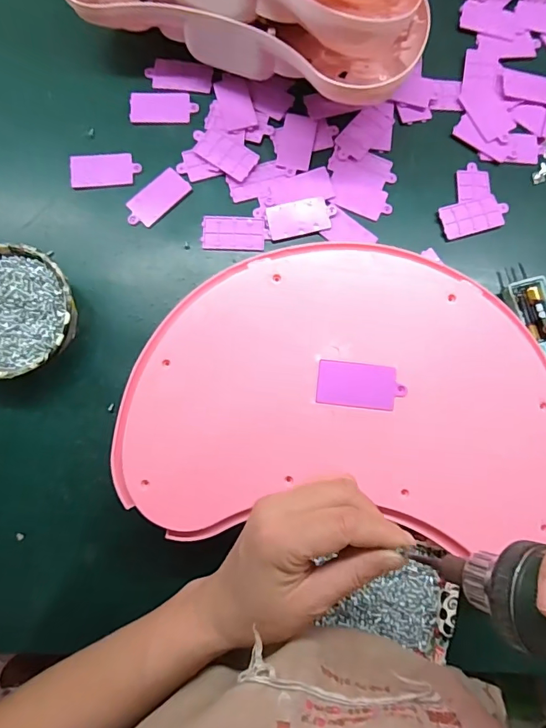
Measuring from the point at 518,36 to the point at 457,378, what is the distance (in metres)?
0.406

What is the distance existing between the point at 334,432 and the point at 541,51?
0.482 m

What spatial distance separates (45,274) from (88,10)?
0.813 ft

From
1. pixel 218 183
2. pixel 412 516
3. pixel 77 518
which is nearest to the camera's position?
pixel 412 516

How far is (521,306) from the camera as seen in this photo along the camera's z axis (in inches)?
16.50

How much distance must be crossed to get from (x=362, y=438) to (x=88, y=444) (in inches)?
9.74

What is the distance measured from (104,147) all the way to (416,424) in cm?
40.0

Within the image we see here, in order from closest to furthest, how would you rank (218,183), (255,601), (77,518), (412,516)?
(255,601) < (412,516) < (77,518) < (218,183)

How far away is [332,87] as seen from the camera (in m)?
0.368

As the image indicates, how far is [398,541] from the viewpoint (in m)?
0.247

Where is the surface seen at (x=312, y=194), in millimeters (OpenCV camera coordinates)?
(39, -168, 438)

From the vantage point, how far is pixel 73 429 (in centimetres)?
40.8

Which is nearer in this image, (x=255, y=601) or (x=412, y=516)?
(x=255, y=601)

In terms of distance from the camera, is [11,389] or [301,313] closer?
[301,313]

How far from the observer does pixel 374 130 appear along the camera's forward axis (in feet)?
1.488

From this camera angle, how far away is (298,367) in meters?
0.343

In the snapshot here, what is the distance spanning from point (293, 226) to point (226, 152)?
0.102 meters

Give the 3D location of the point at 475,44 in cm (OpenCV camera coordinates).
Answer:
(21.5, -33.9, 47.0)

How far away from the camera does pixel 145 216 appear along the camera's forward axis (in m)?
0.432

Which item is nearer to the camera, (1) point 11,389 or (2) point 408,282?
(2) point 408,282

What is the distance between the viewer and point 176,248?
42.9cm

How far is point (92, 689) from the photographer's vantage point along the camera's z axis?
0.261m

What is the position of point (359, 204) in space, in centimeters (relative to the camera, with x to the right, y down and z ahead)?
(8.6, -15.9, 44.1)
